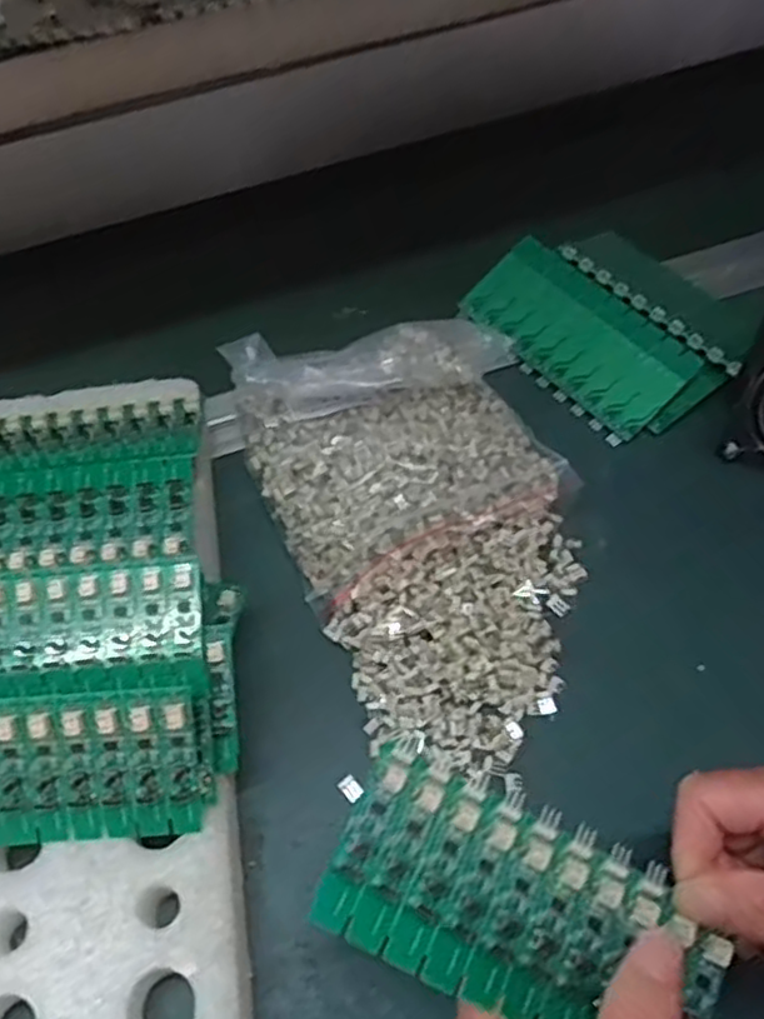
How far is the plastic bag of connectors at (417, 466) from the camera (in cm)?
44.0
